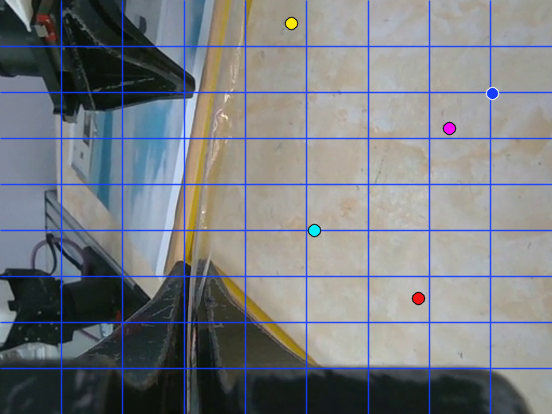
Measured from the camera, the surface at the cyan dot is 33 cm away.
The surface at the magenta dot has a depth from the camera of 25 cm.
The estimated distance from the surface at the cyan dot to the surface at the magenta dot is 12 cm.
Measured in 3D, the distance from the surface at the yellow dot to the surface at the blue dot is 14 cm.
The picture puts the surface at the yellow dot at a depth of 32 cm.
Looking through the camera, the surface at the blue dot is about 24 cm away.
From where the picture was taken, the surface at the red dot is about 28 cm away.
